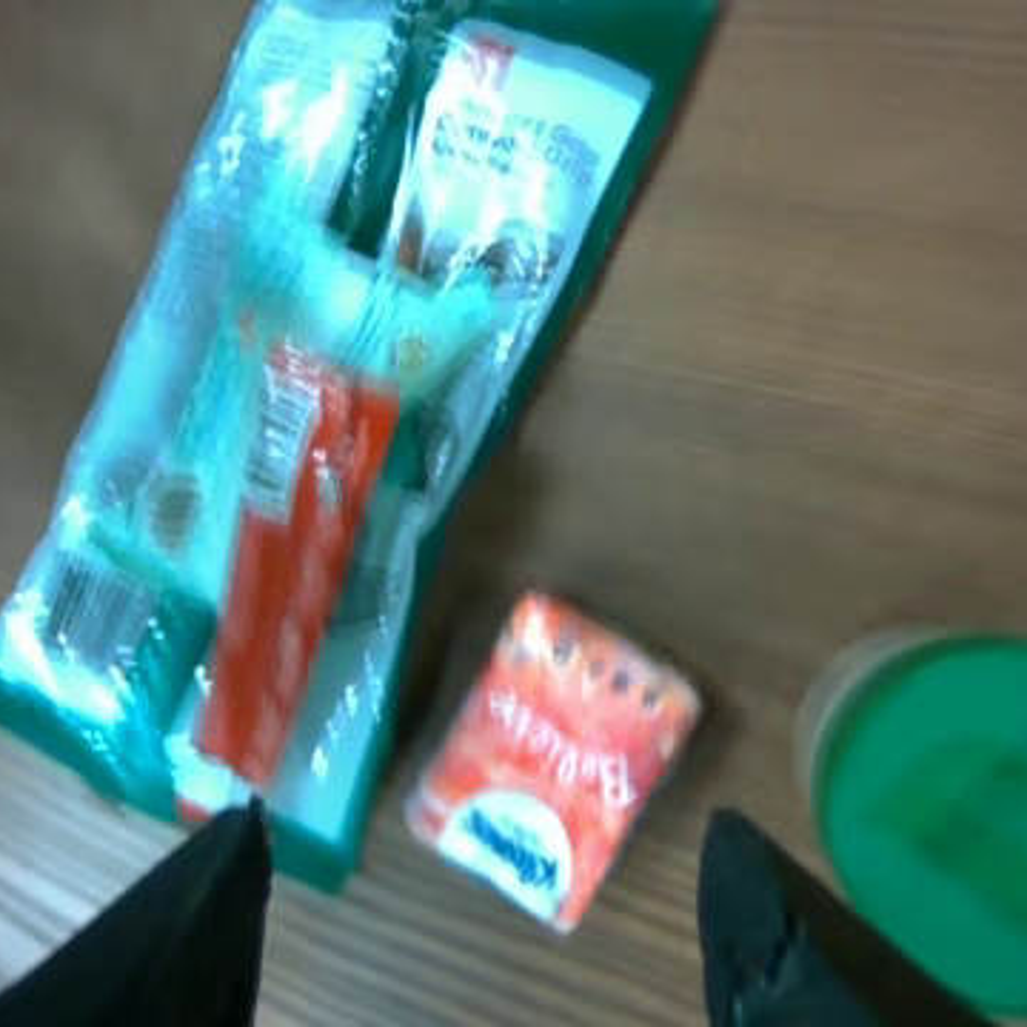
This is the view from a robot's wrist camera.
Does a 0.13 metres opening suffice to grasp the red-orange packet near <569, 731> across its width? Write 1 for yes and 0 for no.
Answer:
1
Tell me the distance from the camera to the red-orange packet near <569, 731>.
Answer:
Looks like 0.236 metres.
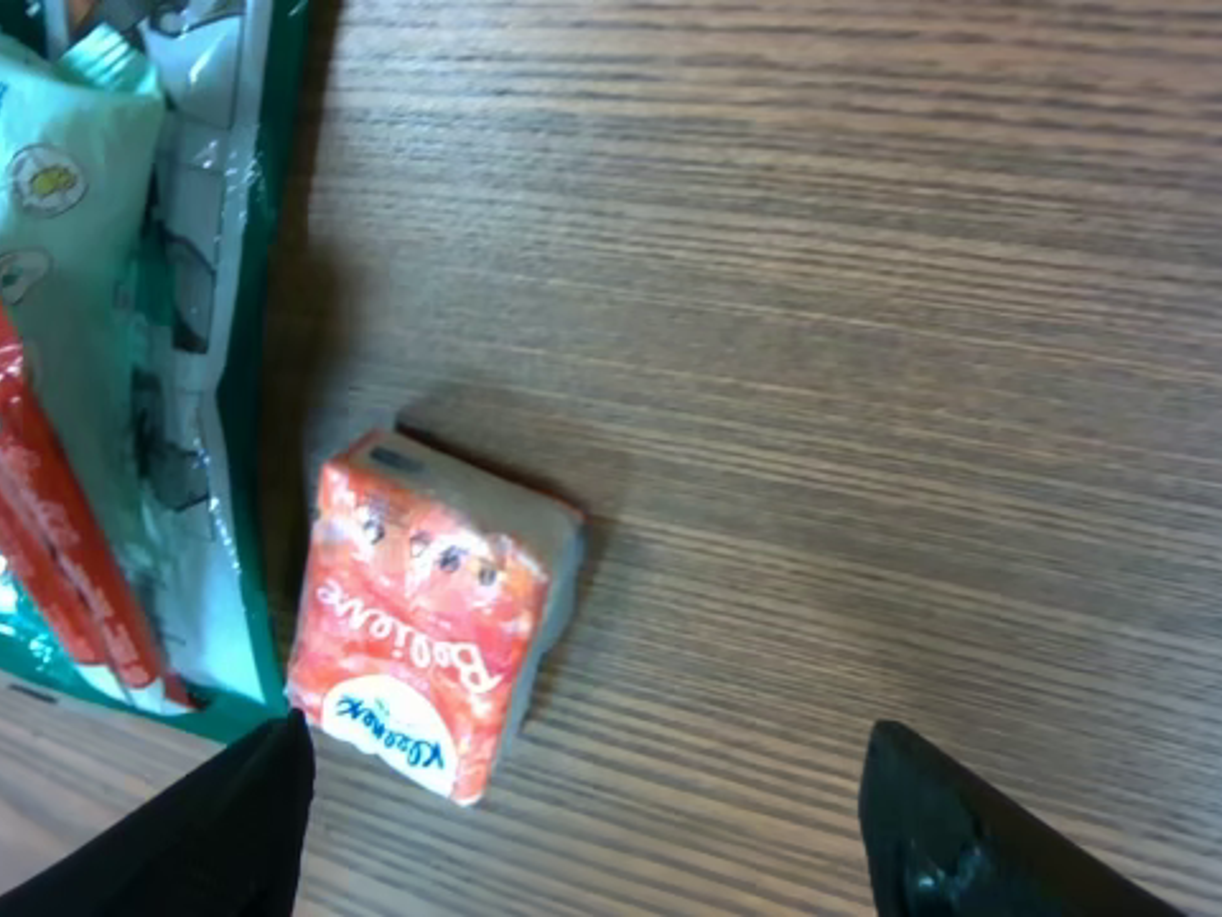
Does a 0.03 metres opening suffice to grasp the packet near <444, 561> across its width? Write 1 for yes and 0 for no.
Answer:
0
Tell me the distance from the camera to the packet near <444, 561>.
Answer:
Looks like 0.165 metres.
